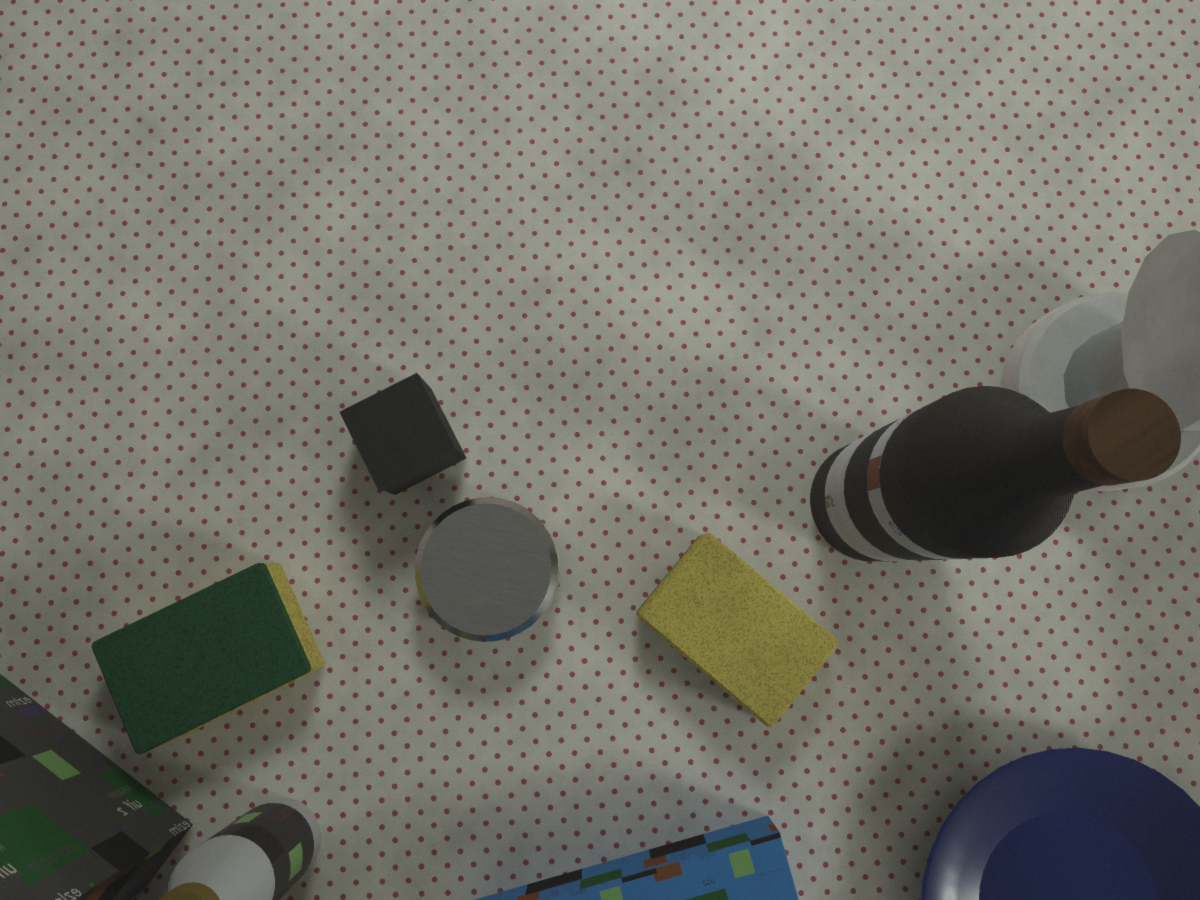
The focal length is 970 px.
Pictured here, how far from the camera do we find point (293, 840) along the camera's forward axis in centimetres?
53.8

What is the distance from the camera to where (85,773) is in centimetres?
55.4

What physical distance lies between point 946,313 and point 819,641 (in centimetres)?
23.0

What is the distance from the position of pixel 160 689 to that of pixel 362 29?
43.9cm

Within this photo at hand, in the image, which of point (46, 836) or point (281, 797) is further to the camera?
point (281, 797)

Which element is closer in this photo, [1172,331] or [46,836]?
[1172,331]

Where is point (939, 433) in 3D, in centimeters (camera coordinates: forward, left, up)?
(41.0, -14.4, 0.7)

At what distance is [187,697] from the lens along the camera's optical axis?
558 mm

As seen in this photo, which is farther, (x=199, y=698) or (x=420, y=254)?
(x=420, y=254)

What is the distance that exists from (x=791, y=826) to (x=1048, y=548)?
0.772 ft

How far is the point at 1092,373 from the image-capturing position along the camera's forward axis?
0.550 meters

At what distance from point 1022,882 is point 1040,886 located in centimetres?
1.1

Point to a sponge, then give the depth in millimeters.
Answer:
[737,628], 565 millimeters

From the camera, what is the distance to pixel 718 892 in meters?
0.542

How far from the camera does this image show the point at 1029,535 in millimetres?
403

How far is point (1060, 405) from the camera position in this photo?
0.582m

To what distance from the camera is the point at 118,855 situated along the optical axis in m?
0.504

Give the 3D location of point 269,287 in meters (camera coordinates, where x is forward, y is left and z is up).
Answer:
(0.624, 0.213, 0.105)
